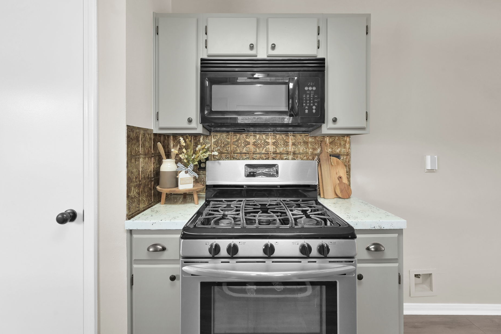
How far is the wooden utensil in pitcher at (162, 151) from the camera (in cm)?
186.2
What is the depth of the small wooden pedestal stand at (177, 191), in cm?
177.3
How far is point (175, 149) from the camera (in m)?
1.857
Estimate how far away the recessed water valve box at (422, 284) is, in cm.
216.6
